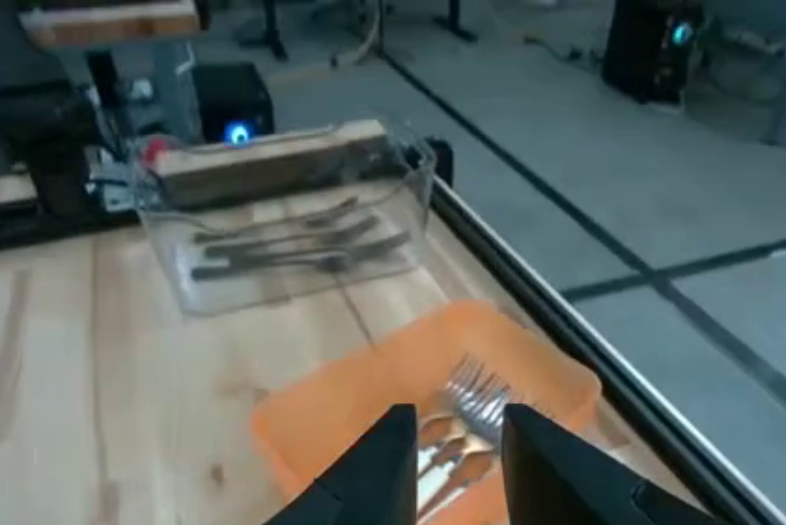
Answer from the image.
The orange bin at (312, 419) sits 30 cm from the gripper's fingertips.
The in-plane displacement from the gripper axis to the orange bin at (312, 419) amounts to 8 cm left and 14 cm down.
